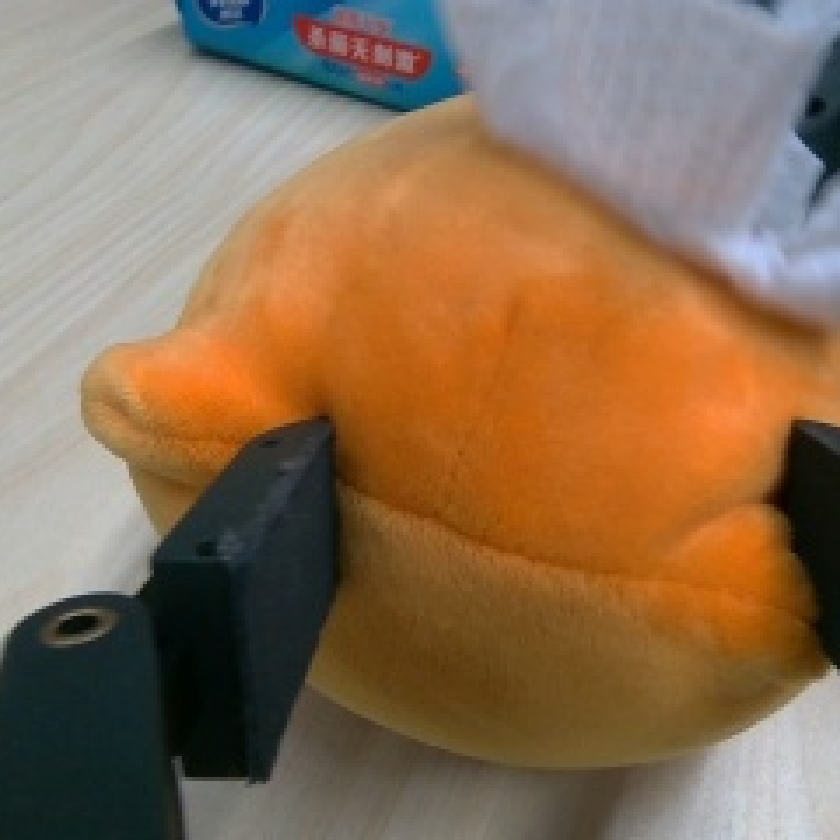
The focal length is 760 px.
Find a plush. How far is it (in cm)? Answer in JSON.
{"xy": [558, 390], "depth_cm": 8.5}
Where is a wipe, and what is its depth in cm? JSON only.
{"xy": [645, 92], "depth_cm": 9.8}
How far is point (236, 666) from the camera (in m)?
0.067
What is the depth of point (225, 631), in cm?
6.6
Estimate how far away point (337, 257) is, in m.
0.094
